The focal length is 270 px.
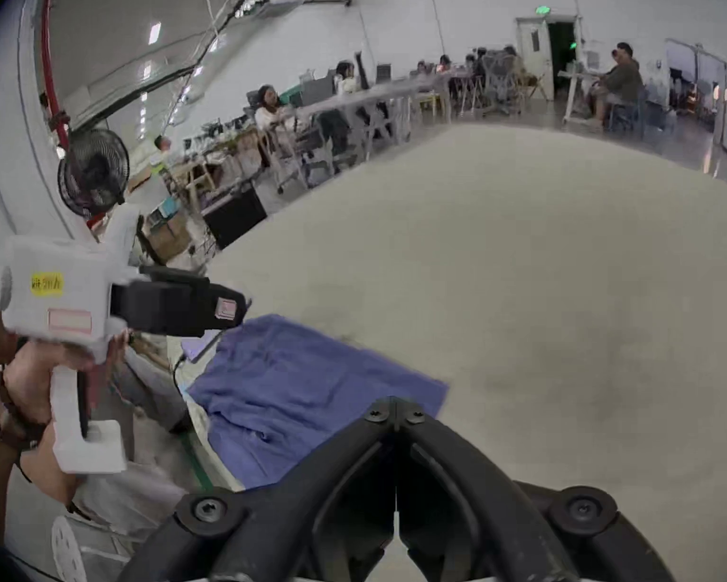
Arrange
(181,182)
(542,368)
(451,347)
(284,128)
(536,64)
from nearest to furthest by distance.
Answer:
1. (542,368)
2. (451,347)
3. (284,128)
4. (181,182)
5. (536,64)

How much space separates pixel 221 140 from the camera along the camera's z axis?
2790 millimetres

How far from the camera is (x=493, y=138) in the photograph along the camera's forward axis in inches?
33.39

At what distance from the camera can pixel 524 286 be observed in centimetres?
33.1

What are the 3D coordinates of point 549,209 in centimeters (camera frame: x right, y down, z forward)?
(37.4, -16.6, 44.1)

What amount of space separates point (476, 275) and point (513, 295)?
0.218 feet

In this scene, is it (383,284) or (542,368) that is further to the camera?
(383,284)

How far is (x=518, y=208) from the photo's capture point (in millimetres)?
468

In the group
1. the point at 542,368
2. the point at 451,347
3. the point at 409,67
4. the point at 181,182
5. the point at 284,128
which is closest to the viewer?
the point at 542,368

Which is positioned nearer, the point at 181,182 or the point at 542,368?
the point at 542,368

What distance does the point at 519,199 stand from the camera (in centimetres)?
49.3

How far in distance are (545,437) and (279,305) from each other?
0.43 m

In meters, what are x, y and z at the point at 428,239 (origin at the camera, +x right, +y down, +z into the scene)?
(0.116, -0.093, 0.469)

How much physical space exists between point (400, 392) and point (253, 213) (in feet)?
5.30

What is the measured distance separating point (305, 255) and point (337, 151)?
2265mm

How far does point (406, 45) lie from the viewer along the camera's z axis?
17.103 ft

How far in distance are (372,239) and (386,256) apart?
6.8cm

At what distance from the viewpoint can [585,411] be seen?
7.54 inches

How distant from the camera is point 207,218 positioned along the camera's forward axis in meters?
1.39

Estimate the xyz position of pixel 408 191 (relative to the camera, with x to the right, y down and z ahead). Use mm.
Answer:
(111, -254, 647)

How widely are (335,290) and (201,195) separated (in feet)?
12.71

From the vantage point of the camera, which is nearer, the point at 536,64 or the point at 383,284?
the point at 383,284

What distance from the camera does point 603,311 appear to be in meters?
0.26
